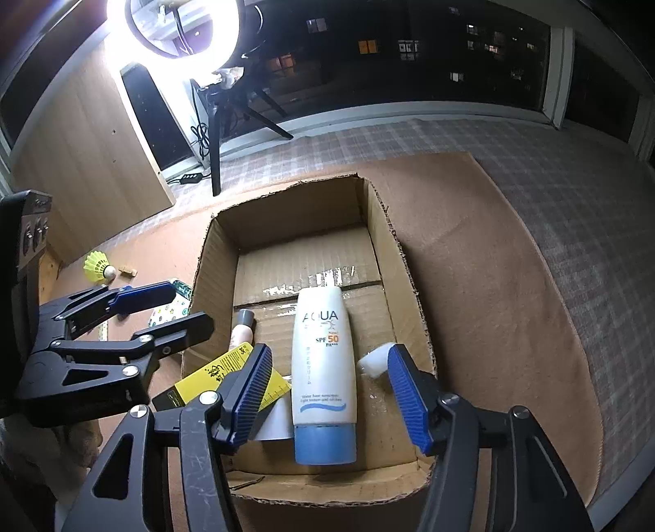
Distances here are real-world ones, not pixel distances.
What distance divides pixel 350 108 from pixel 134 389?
1.856 feet

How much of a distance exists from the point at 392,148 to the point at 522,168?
0.231 m

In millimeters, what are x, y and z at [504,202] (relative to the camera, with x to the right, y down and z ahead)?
(233, -107, 262)

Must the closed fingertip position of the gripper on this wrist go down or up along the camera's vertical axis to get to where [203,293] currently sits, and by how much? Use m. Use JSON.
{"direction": "up", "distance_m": 0.028}

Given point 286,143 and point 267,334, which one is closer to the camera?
point 267,334

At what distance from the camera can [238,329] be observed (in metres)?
0.220

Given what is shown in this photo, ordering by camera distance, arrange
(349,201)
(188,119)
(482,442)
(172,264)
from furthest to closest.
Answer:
(188,119), (172,264), (349,201), (482,442)

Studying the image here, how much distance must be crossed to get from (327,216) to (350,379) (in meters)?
0.173

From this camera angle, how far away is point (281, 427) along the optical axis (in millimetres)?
160

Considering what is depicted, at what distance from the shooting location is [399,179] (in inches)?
12.42

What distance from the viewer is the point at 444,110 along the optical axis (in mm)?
417

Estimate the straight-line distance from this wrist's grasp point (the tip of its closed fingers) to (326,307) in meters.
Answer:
0.076

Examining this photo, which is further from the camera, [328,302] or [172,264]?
[172,264]

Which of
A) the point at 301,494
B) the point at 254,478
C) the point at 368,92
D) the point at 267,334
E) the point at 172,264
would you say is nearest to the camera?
the point at 301,494

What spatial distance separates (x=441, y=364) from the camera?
0.190 meters

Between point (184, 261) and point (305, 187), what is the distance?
0.685 feet

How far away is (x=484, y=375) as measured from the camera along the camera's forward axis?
0.175 m

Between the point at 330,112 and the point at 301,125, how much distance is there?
70 mm

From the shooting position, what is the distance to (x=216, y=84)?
284mm

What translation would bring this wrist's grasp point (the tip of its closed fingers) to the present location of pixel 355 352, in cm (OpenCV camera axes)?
(2.1, 2.1, 7.8)

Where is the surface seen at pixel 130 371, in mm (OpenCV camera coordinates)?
(-89, 39, 82)

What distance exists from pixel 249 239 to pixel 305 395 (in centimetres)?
19.2

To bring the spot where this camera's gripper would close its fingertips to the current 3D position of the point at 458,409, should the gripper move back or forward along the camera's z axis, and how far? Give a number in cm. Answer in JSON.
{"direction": "back", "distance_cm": 6.1}

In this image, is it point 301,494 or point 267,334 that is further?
point 267,334

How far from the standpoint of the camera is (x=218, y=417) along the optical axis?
2.78 inches

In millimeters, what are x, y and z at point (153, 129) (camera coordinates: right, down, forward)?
(-399, -351, 392)

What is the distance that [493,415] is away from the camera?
0.067 meters
